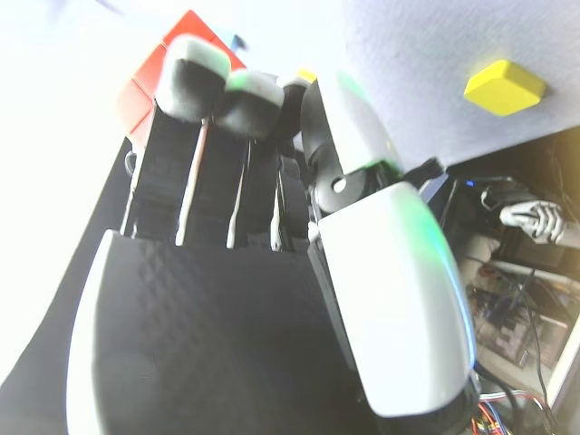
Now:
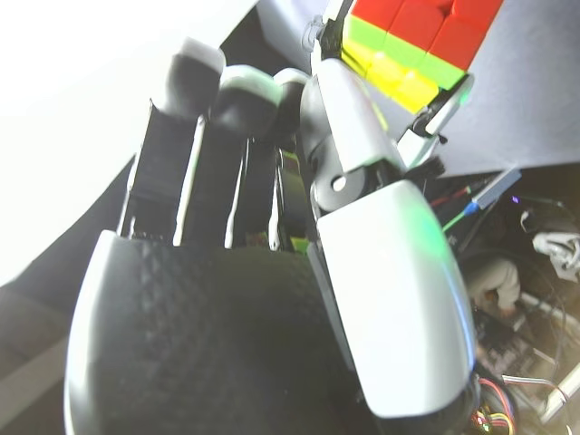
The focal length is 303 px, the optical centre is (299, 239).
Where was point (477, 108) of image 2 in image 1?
[388, 124]
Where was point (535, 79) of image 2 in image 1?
[422, 91]
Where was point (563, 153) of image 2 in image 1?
[479, 146]
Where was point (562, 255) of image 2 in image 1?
[530, 223]
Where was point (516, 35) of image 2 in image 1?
[387, 60]
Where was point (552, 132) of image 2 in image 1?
[460, 131]
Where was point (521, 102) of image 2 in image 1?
[422, 113]
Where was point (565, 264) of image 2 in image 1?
[535, 231]
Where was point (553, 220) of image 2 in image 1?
[511, 193]
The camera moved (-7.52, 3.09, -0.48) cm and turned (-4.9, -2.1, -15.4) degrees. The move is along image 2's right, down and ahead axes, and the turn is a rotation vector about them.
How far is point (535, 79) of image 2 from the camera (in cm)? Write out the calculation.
In image 1: (422, 91)
Lens distortion: too large to triangulate
Depth: about 36.4 cm
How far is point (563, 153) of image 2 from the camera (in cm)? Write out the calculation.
In image 1: (479, 146)
Lens distortion: too large to triangulate
Depth: about 45.5 cm
